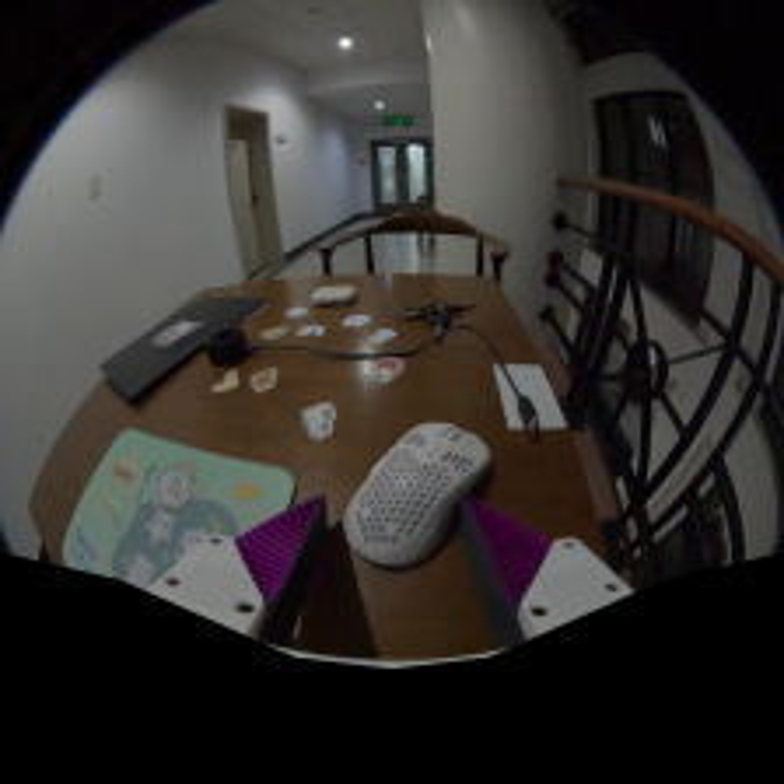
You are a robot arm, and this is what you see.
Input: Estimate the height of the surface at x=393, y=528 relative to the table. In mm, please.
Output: 26 mm
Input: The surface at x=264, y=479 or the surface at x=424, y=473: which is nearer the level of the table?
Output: The surface at x=264, y=479
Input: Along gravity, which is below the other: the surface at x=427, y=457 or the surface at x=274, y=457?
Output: The surface at x=274, y=457
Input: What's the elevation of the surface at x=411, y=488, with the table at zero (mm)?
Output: 38 mm
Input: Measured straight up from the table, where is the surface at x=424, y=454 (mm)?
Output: 41 mm
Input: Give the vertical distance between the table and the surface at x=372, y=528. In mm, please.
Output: 23 mm
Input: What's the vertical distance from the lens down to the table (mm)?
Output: 195 mm
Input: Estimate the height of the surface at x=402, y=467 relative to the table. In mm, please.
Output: 39 mm
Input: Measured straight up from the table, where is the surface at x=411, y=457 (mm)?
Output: 41 mm
